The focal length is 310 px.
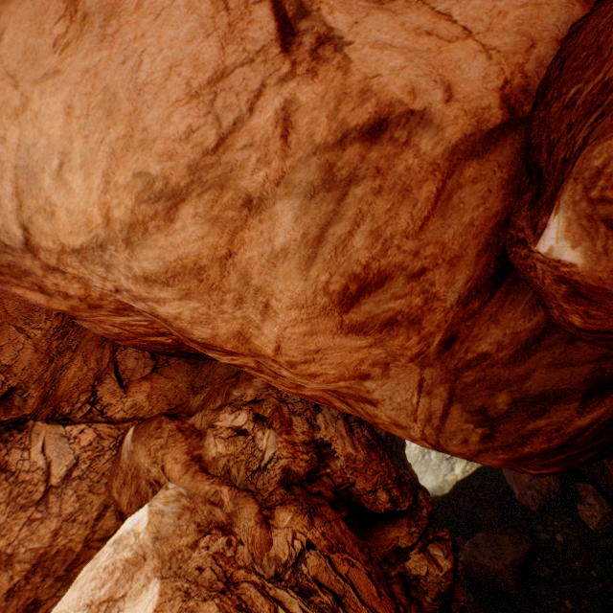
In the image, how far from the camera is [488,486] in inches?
1027

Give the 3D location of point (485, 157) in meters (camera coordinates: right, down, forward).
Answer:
(3.08, -2.57, 5.29)

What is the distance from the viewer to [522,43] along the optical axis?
5.45m

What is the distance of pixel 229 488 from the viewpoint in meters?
10.7

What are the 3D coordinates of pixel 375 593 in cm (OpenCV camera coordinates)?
(209, 864, 923)

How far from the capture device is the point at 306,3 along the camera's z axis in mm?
5699

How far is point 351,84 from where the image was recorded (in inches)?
205

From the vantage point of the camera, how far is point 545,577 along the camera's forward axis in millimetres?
18859

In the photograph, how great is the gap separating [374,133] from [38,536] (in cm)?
1772

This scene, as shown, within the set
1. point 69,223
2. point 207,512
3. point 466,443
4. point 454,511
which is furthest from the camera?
point 454,511

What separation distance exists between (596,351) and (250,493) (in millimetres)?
10798

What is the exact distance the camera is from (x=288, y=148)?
546cm

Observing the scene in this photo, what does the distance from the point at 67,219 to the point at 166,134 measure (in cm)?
280

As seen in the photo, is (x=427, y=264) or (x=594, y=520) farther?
(x=594, y=520)

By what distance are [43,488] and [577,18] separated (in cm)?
2145

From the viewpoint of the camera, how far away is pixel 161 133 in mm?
5520

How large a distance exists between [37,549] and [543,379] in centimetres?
1788

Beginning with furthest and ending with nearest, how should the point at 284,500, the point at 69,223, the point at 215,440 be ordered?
1. the point at 215,440
2. the point at 284,500
3. the point at 69,223

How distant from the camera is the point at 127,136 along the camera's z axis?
5562mm

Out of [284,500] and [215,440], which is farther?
[215,440]

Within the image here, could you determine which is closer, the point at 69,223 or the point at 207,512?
the point at 69,223

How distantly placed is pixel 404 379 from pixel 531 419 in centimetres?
310

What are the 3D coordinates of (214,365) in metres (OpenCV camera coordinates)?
(-5.36, 3.42, 17.78)
